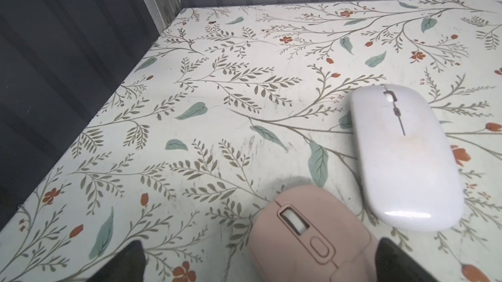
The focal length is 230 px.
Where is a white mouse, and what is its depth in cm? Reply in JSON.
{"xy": [404, 155], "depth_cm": 14.9}
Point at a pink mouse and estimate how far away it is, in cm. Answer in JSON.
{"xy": [314, 256], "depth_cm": 11.0}
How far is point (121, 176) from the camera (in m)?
0.20
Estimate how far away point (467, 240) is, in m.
0.14
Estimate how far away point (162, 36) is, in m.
0.34
